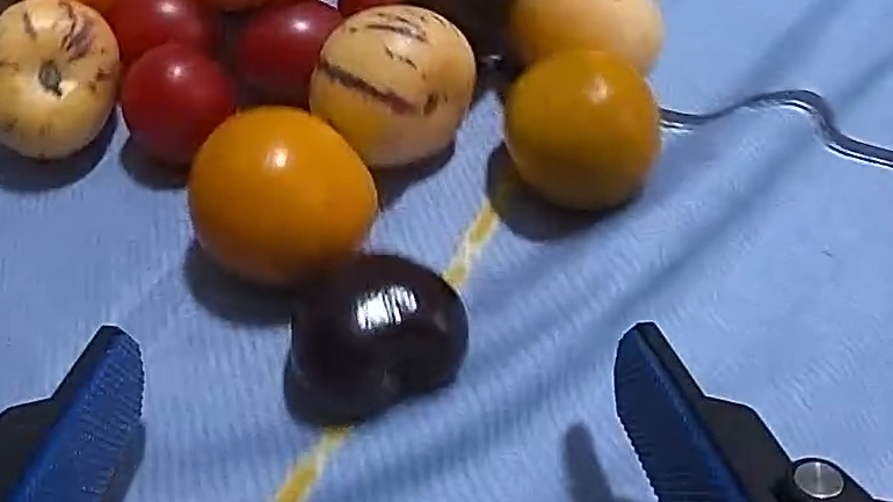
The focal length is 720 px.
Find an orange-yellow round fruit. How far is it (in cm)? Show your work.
Pixel: (282, 194)
Edge pixels: (196, 238), (355, 149)
Size in pixels = √((355 − 196)² + (238 − 149)²) = 182 px
Physical size ≈ 3.7 cm
Distance = focal length × physical size / size in pixels = 720 × 3.7 / 182 = 14.6 cm
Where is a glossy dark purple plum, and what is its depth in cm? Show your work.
Pixel: (378, 336)
Edge pixels: (285, 370), (459, 296)
Size in pixels = √((459 − 285)² + (370 − 296)²) = 189 px
Physical size ≈ 3.5 cm
Distance = focal length × physical size / size in pixels = 720 × 3.5 / 189 = 13.3 cm
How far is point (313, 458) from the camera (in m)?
0.124
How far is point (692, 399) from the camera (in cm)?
8.6
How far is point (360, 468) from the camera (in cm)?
12.2
